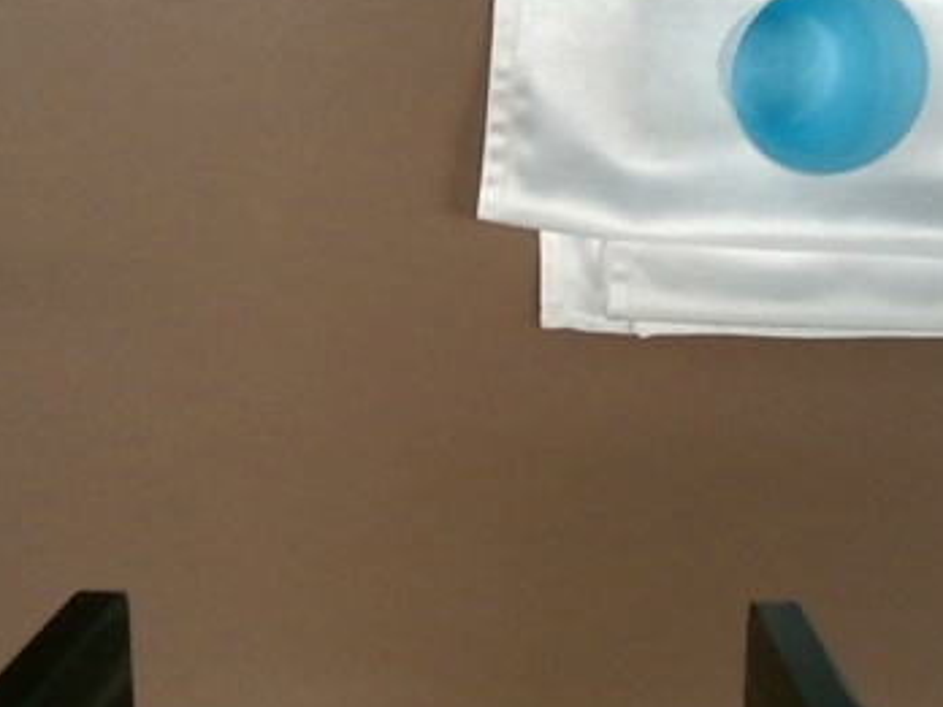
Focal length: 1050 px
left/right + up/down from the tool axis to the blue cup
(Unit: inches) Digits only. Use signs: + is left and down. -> (-5.9, -4.5)
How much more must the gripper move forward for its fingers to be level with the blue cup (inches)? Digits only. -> 12.1
